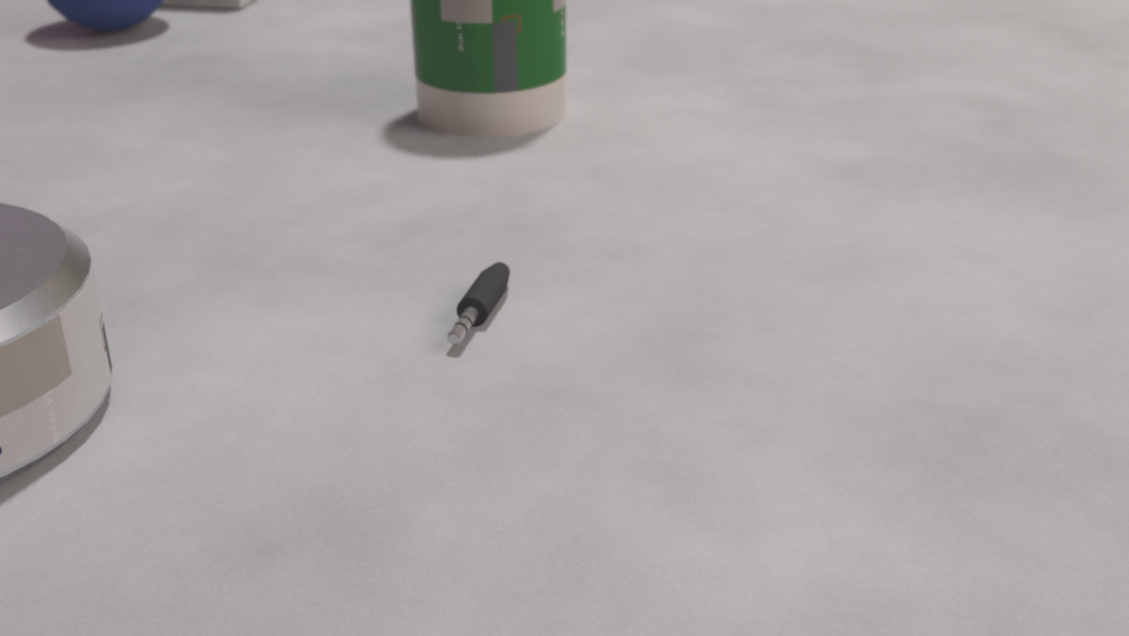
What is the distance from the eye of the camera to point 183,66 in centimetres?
52.1

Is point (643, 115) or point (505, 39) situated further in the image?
point (643, 115)

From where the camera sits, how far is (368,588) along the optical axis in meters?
0.234

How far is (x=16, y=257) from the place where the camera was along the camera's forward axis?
27.6 cm

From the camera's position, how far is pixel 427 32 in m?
0.436

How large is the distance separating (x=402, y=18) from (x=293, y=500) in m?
0.362

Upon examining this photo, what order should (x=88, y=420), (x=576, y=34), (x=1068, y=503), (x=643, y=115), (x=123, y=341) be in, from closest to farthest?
(x=1068, y=503) < (x=88, y=420) < (x=123, y=341) < (x=643, y=115) < (x=576, y=34)

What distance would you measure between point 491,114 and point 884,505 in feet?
0.747

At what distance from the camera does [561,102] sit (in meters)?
0.455

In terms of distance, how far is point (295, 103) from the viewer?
18.80 inches

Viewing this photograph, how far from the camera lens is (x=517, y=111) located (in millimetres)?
441

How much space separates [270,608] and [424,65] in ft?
0.824

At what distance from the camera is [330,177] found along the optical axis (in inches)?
16.24

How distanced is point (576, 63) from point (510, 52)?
0.090 metres

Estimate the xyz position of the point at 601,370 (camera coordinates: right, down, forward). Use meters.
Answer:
(0.008, 0.012, 0.302)

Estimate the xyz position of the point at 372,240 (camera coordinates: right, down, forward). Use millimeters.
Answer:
(-53, -21, 369)

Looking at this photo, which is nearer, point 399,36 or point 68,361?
point 68,361
